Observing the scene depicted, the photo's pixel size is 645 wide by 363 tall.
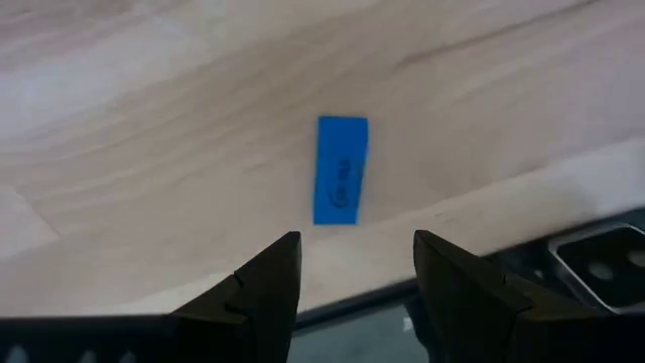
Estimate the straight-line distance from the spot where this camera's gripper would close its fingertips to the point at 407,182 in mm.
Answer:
55

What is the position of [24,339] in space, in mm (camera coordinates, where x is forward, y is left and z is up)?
(36, 33, -17)

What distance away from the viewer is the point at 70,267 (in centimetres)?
15.6

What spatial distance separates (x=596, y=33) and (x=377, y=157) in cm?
9.9

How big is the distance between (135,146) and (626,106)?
0.700ft

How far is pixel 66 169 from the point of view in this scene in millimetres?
134

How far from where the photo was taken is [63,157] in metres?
0.131

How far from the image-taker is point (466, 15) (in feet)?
0.398

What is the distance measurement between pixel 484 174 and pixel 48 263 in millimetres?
212

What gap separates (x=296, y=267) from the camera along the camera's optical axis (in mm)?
93

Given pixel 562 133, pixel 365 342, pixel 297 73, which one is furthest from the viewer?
pixel 365 342

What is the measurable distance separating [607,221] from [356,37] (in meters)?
0.160

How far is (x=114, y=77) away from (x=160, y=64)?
0.018 meters

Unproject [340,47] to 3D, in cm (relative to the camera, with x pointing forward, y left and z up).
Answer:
(12.2, -0.6, 5.1)

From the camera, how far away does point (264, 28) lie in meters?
0.117

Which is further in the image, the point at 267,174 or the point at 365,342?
the point at 365,342

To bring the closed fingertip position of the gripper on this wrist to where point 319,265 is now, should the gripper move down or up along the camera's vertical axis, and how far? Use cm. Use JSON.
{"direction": "down", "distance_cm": 2.3}

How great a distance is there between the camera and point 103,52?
4.53 inches

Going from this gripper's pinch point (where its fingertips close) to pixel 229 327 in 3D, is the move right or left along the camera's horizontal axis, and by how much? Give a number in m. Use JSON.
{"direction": "left", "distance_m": 0.025}

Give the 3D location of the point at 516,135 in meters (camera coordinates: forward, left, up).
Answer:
(0.147, -0.086, 0.022)

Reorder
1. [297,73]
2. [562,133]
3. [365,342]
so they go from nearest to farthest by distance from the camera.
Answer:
[297,73], [562,133], [365,342]

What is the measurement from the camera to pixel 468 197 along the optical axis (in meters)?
0.160

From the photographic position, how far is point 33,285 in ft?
0.520

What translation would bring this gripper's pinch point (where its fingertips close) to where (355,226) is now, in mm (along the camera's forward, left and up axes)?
(52, -5, -1)

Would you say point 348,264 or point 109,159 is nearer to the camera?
point 109,159

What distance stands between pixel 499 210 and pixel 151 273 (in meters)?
0.179

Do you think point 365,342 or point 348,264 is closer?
point 348,264
